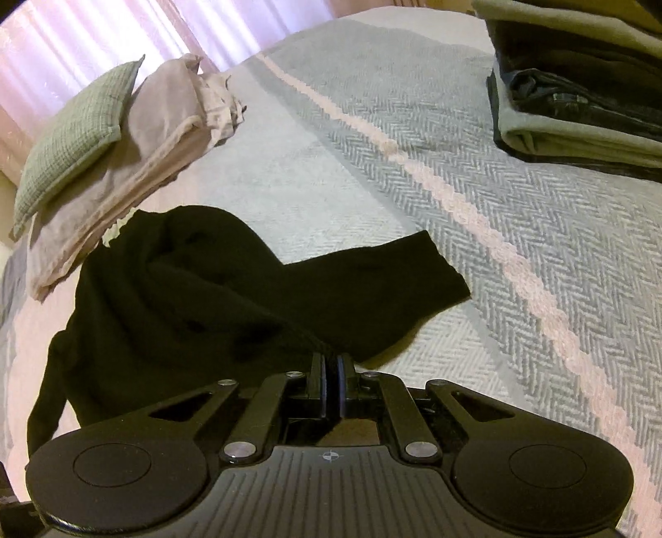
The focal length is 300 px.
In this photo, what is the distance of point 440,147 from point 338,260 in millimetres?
222

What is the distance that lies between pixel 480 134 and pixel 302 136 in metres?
0.270

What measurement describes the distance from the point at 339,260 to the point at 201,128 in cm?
45.6

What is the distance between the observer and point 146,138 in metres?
0.465

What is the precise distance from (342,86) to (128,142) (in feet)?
1.445

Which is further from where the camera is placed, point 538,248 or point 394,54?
point 394,54

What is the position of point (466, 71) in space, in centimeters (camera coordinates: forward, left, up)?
(40.0, -26.6, 39.3)

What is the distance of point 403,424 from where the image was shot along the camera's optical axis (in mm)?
66

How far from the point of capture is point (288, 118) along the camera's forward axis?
1.606ft

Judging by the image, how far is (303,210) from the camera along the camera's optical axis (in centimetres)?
35.6

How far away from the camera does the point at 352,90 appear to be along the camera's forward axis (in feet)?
1.542

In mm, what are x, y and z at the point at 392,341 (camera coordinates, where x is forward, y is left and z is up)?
(214, -52, -39)

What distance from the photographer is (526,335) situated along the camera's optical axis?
18.7 cm

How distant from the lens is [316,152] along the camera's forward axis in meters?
0.405

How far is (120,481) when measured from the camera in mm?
40

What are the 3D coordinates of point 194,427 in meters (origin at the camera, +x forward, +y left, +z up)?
(0.062, 0.030, -0.033)

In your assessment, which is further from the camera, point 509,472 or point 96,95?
point 96,95

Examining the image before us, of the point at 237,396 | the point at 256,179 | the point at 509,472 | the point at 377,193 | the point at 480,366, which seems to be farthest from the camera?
the point at 256,179

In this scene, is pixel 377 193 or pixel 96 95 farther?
pixel 96 95

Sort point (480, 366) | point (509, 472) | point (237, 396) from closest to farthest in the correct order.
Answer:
1. point (509, 472)
2. point (237, 396)
3. point (480, 366)

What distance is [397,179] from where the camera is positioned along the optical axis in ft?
1.070

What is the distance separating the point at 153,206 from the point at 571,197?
2.139 ft

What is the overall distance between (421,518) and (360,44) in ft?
2.807
